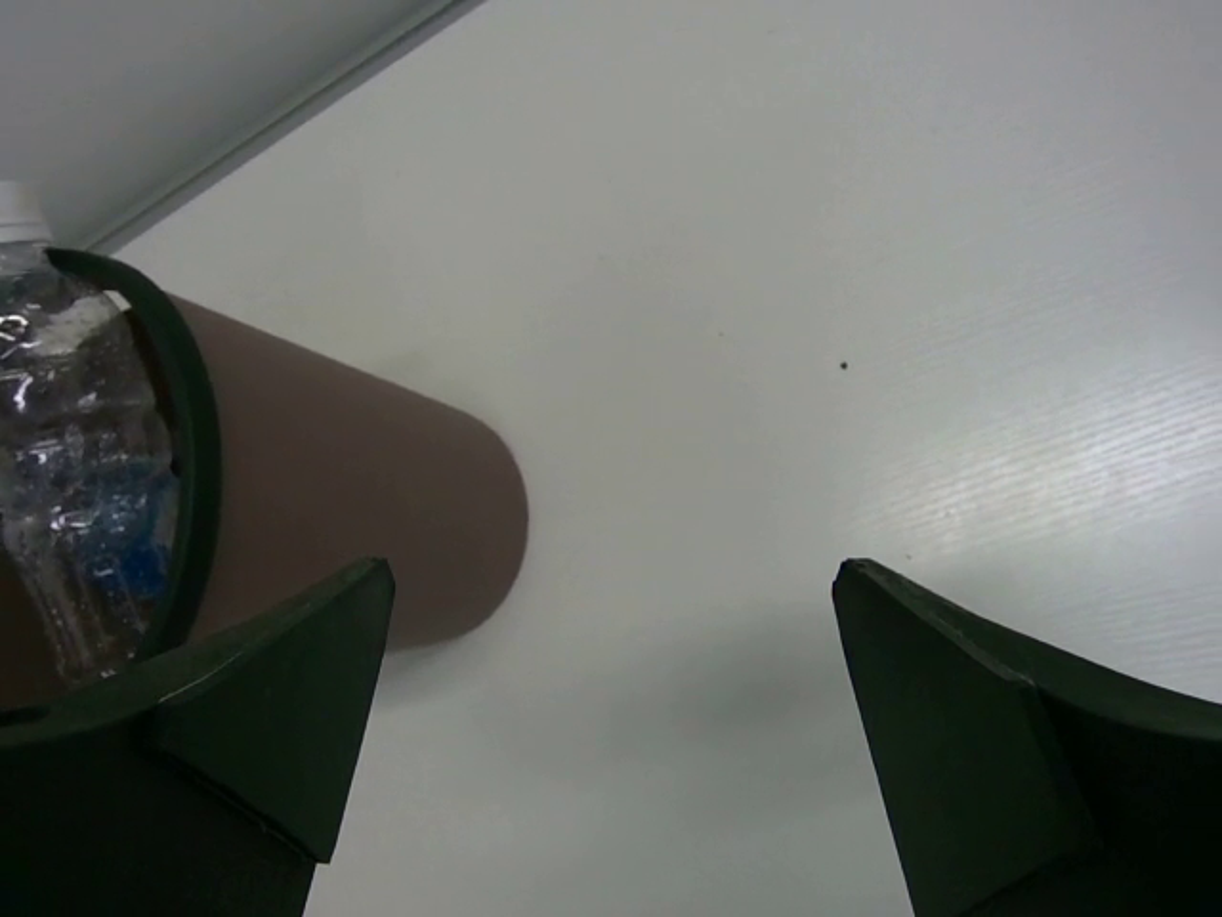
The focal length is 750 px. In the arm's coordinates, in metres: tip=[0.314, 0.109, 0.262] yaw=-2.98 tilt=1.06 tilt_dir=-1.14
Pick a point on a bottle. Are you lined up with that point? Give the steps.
Bottle: pixel (86, 457)
Where the gripper would land if it went straight down: (839, 577)
Gap right in the image ≈ -0.244 m
Gap up in the image ≈ 0.047 m
Image right, in the arm's axes = (cos(yaw), sin(yaw)) = (cos(-2.98), sin(-2.98)) = (-0.987, -0.161)
Image up, in the arm's axes = (-sin(yaw), cos(yaw)) = (0.161, -0.987)
Move = gap right · image right + gap up · image up = -0.244 · (-0.987, -0.161) + 0.047 · (0.161, -0.987) = (0.248, -0.007) m
Target = tip + move = (0.314, 0.109) + (0.248, -0.007) = (0.562, 0.102) m
Distance to move = √(0.248² + (-0.007)²) = 0.248 m
Lined up (within 0.02 m)? 0.248 ≥ 0.02, so no
